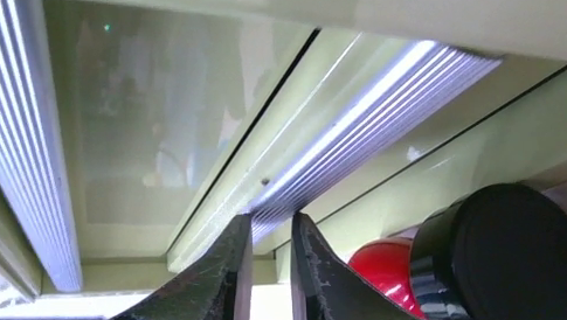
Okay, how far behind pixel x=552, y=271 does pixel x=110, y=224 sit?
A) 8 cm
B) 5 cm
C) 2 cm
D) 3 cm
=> A
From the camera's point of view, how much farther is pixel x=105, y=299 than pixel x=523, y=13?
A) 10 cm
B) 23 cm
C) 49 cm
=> B
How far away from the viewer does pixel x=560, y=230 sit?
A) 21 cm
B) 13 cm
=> B
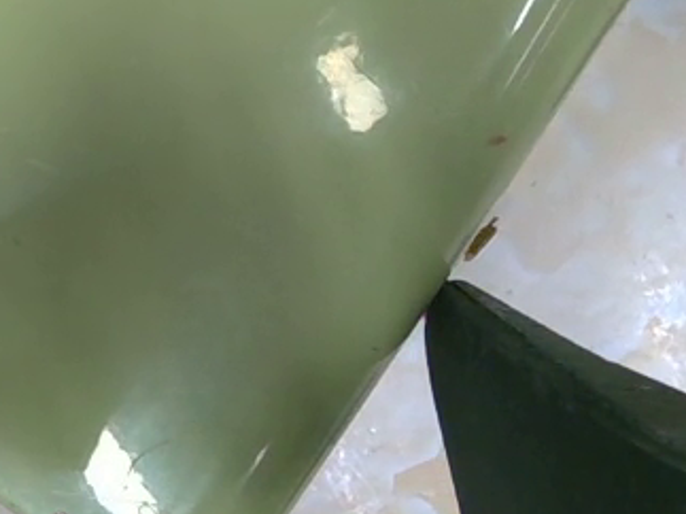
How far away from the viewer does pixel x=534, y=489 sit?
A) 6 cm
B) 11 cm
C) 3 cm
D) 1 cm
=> B
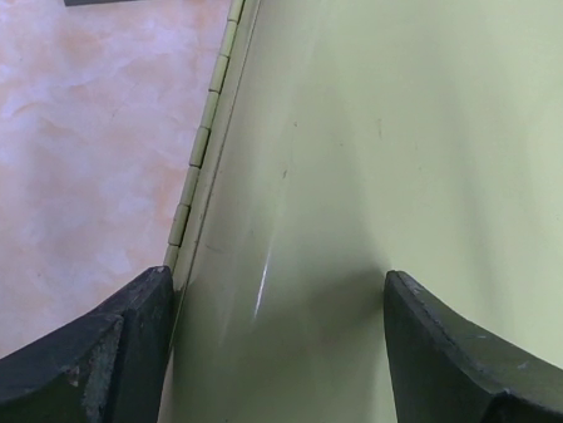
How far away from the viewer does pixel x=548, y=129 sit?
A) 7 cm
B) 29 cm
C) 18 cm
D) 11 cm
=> C
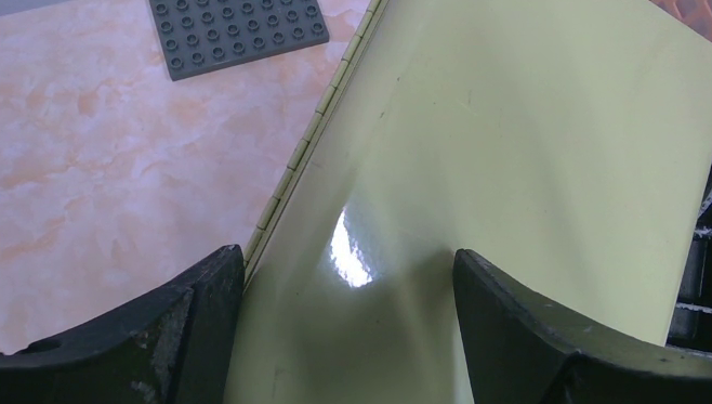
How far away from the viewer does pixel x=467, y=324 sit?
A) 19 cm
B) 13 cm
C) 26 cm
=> B
